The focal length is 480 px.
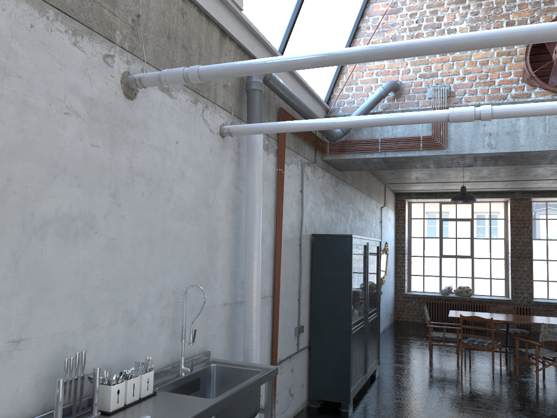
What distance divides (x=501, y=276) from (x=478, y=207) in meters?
2.16

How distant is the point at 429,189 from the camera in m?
13.8

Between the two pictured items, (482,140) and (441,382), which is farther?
(441,382)

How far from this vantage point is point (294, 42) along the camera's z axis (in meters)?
5.79

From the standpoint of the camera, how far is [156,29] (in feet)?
11.0

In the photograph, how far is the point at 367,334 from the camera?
7.37 m

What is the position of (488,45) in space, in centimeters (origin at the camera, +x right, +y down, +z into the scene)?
(100, -78, 230)

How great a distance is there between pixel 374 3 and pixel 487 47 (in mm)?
5465

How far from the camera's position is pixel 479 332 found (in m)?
12.8

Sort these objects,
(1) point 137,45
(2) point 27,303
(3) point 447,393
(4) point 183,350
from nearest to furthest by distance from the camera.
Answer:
(2) point 27,303, (1) point 137,45, (4) point 183,350, (3) point 447,393

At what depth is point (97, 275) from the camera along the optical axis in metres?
2.80

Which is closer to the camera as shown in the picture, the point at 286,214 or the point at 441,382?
the point at 286,214

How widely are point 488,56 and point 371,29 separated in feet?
5.63

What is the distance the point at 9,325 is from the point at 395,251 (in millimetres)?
13541

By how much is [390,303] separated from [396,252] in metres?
1.78

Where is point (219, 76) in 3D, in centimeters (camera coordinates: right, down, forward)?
(-34, -77, 282)

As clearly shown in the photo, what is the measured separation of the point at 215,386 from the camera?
379 centimetres

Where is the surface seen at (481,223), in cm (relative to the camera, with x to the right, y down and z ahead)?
(623, 44, 1478)

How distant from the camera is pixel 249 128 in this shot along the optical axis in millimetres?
4127

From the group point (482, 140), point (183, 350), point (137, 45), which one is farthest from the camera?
point (482, 140)

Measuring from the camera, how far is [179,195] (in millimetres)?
3617

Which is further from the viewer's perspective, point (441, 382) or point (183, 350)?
point (441, 382)

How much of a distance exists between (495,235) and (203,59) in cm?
1303
